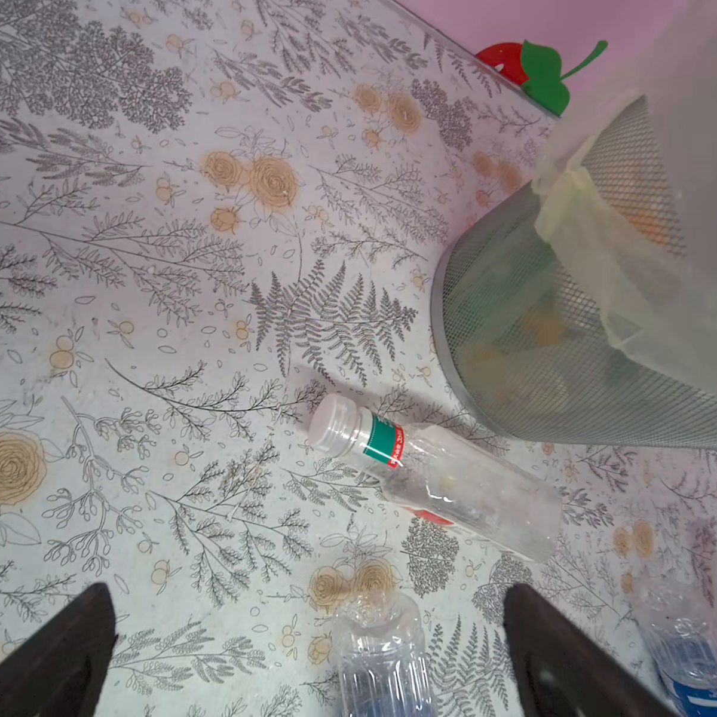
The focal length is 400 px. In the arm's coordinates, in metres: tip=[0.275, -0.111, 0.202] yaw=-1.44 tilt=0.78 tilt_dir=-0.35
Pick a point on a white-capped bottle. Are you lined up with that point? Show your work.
White-capped bottle: at (438, 474)
Going straight down, the gripper lands at: (195, 510)
Offset right in the image ~ 0.152 m
Offset up in the image ~ 0.021 m
Image right, in the arm's axes = (cos(yaw), sin(yaw)) = (cos(-1.44), sin(-1.44)) = (0.130, -0.991)
Image up, in the arm's axes = (-sin(yaw), cos(yaw)) = (0.991, 0.130)
Move = offset right * image right + offset up * image up = 0.152 * (0.130, -0.991) + 0.021 * (0.991, 0.130) = (0.041, -0.148) m
Goal = tip + move = (0.275, -0.111) + (0.041, -0.148) = (0.316, -0.259) m
Length of the move = sqrt(0.041**2 + (-0.148)**2) = 0.154 m
Lined up (within 0.02 m)? 0.154 >= 0.02, so no
